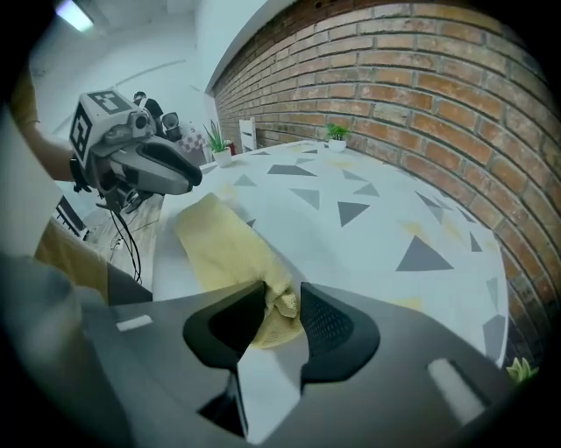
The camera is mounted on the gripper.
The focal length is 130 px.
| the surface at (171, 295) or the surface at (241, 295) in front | surface at (241, 295) |
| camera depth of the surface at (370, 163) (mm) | 340 |
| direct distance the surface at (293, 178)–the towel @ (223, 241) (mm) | 197 |
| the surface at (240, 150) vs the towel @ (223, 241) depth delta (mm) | 1363 |
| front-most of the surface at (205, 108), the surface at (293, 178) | surface at (293, 178) |
